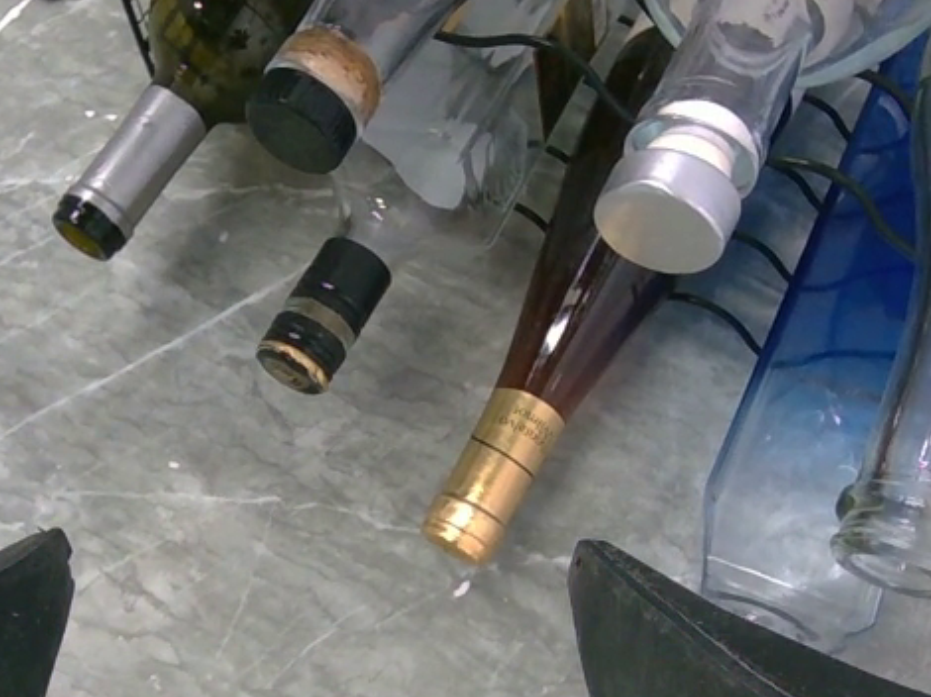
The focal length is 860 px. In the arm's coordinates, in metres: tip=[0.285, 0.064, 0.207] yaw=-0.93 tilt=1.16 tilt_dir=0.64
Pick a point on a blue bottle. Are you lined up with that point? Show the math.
Blue bottle: at (797, 442)
Spot straight below the gripper: (341, 639)
Gap right in the image ≈ 0.155 m
Gap up in the image ≈ 0.059 m
Image right, in the arm's axes = (cos(yaw), sin(yaw)) = (cos(-0.93), sin(-0.93)) = (0.598, -0.802)
Image up, in the arm's axes = (-sin(yaw), cos(yaw)) = (0.802, 0.598)
Move = gap right × image right + gap up × image up = 0.155 × (0.598, -0.802) + 0.059 × (0.802, 0.598) = (0.140, -0.089) m
Target = tip + move = (0.285, 0.064) + (0.140, -0.089) = (0.425, -0.025) m
Distance to move = √(0.140² + (-0.089)²) = 0.166 m
Lined up (within 0.02 m)? 0.166 ≥ 0.02, so no
